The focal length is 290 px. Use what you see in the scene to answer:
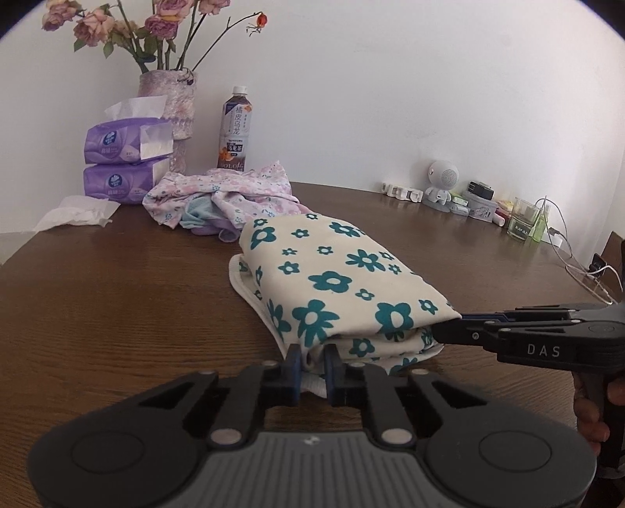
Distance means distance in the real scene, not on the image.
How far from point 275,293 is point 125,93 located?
26.72 inches

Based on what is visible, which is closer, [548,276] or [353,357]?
[353,357]

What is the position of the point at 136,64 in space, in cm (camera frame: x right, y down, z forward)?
(-40.9, -50.9, 43.4)

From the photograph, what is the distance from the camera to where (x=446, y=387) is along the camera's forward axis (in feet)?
0.271

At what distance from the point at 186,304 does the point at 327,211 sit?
1.111ft

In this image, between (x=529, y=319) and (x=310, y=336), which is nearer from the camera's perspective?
(x=310, y=336)

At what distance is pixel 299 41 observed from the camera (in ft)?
1.598

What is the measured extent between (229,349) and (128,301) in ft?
0.355

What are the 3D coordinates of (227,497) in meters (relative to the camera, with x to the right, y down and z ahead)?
(-0.016, 0.040, 0.042)

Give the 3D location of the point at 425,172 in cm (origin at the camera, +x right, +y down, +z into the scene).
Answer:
(31.2, -30.7, 71.7)

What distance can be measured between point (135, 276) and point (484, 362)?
346mm

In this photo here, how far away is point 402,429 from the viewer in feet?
0.200

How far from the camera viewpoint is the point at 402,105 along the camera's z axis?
608 millimetres

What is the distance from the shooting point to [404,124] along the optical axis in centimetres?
63.6

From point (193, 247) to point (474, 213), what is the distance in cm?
75.0

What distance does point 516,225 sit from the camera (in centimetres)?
65.7

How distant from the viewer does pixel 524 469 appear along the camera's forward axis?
0.040 metres

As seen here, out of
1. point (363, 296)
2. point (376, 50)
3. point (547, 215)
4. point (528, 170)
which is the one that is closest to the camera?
point (363, 296)

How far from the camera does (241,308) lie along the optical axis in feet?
0.795

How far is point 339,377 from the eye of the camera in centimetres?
10.5

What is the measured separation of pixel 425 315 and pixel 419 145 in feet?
2.175

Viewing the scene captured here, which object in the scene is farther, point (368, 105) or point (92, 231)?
point (368, 105)

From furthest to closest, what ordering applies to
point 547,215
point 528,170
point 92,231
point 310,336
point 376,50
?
point 528,170 → point 547,215 → point 376,50 → point 92,231 → point 310,336
